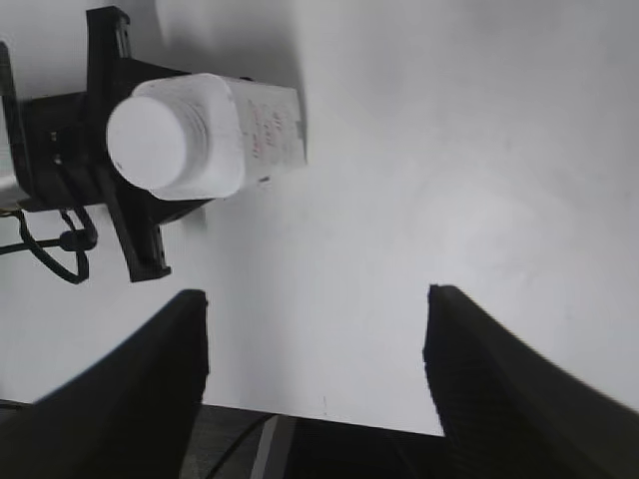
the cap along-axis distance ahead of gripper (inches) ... 4
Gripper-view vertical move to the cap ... up
